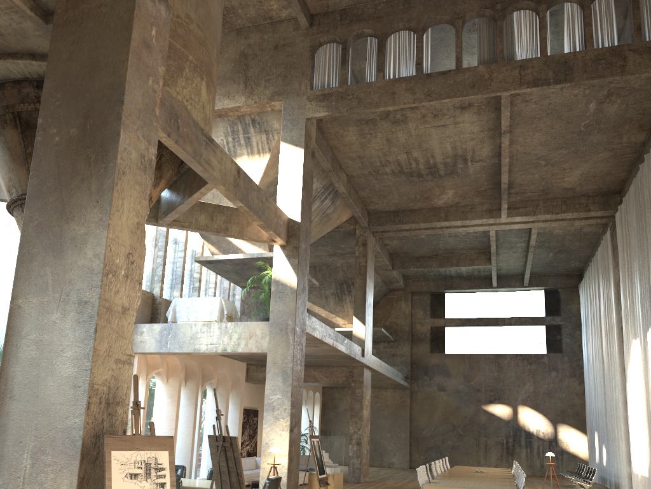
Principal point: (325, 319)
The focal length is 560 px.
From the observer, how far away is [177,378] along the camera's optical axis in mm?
15521

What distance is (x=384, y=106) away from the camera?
12.5 meters

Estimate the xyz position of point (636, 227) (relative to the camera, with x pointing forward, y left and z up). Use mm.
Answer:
(14922, -8295, 2468)

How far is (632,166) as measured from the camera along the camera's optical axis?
52.1 ft

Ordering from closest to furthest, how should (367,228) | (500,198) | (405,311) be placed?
(500,198) → (367,228) → (405,311)

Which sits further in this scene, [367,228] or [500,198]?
[367,228]

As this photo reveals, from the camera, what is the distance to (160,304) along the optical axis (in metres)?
15.1

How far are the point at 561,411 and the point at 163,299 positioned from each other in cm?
1895

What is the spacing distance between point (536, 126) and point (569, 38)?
7.97 ft

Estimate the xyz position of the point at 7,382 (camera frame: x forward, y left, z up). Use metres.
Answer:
(5.45, 3.10, -0.61)

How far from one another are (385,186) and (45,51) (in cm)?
1188

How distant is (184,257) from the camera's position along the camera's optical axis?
639 inches

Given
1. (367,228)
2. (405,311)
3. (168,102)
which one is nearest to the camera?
(168,102)

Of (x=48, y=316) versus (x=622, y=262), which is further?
(x=622, y=262)

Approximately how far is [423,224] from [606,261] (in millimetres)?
6358

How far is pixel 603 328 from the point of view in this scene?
66.1ft

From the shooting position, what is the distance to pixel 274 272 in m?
12.5

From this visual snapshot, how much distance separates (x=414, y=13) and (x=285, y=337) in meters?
7.97

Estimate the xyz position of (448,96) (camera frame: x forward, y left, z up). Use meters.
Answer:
(12.12, -2.67, 4.84)

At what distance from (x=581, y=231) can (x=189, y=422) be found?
51.5 ft

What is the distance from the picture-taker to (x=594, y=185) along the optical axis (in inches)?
676

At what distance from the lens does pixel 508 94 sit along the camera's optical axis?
11.9 metres

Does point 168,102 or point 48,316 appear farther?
point 168,102
